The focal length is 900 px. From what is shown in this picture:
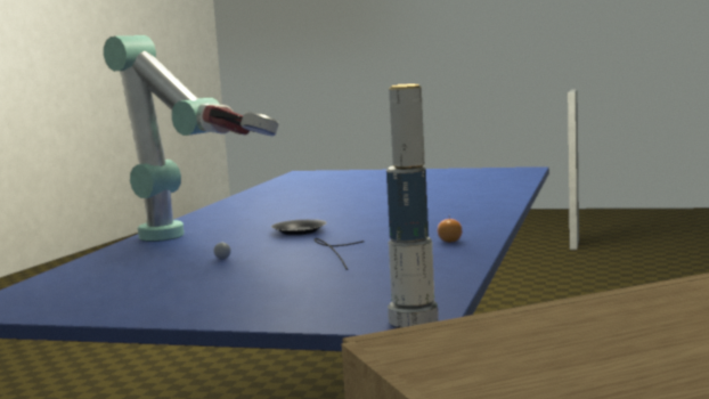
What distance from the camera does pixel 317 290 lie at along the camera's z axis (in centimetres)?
177.6

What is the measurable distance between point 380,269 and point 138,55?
899 mm

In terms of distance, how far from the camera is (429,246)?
148.9cm

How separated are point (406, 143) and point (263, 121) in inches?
27.92

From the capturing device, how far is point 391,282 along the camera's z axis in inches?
59.44

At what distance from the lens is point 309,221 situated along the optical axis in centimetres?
242.0

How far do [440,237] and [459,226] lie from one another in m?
0.053

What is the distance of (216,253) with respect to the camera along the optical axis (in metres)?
2.082

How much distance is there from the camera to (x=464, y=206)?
2.592 m

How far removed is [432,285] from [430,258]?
0.049 m

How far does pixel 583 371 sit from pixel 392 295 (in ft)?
3.036

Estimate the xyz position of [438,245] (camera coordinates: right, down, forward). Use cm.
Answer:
(19.7, 10.9, 210.7)

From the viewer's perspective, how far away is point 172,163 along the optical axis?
94.17 inches

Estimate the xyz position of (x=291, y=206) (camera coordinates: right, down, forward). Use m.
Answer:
(-0.194, 0.023, 2.765)

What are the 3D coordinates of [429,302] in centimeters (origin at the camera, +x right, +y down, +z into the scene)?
(12.5, 17.3, 150.0)

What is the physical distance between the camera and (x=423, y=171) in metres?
1.468

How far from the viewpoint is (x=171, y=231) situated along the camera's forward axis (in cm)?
236.0
